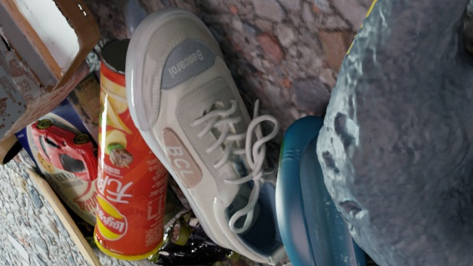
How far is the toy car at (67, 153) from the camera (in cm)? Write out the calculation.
Edge pixels: (29, 128), (97, 164)
Actual span parallel to the image plane ≈ 8.2 cm
Apparent span = √((97 − 29)² + (164 − 128)²) = 77 px
Focal length ≈ 770 px
Distance from the camera = focal length × actual span / apparent span = 770 × 8.2 / 77 = 82.0 cm
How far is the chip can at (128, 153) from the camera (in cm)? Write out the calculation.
Edge pixels: (130, 40), (123, 259)
Actual span parallel to the image plane ≈ 20.4 cm
Apparent span = √((130 − 123)² + (259 − 40)²) = 219 px
Distance from the camera = focal length × actual span / apparent span = 770 × 20.4 / 219 = 71.7 cm
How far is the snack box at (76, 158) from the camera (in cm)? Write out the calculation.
Edge pixels: (79, 84), (167, 220)
Actual span parallel to the image plane ≈ 18.6 cm
Apparent span = √((167 − 79)² + (220 − 84)²) = 162 px
Distance from the camera = focal length × actual span / apparent span = 770 × 18.6 / 162 = 88.4 cm
